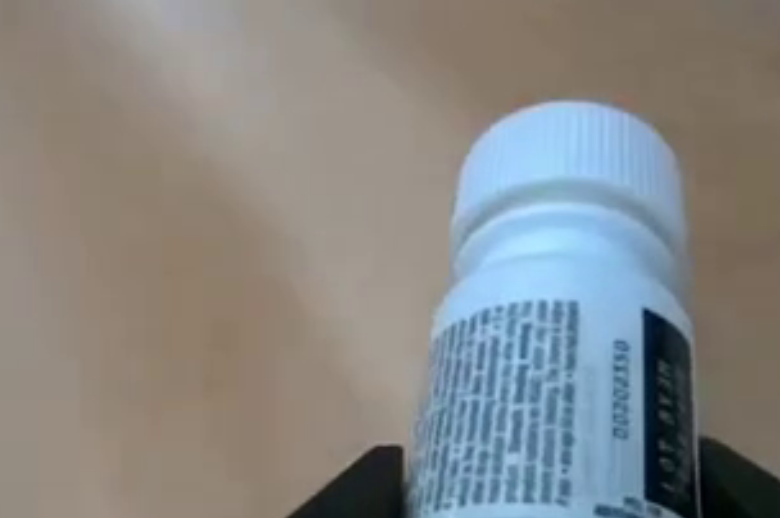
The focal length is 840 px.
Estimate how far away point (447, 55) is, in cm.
20.1
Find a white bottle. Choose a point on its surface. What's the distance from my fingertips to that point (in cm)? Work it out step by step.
Where the fingertips would meet: pixel (534, 475), depth ≈ 10.9 cm
White bottle: pixel (558, 380), depth ≈ 9.3 cm
Forward = object depth - fingertip depth = 9.3 - 10.9 = -1.6 cm
Right of the fingertips ≈ 0.1 cm
Down from the fingertips ≈ -1.3 cm
Straight-line distance = √(forward² + right² + down²) = √((-1.6)² + 0.1² + (-1.3)²) = 2.1 cm
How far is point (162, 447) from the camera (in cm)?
15.2
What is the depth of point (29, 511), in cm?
15.0
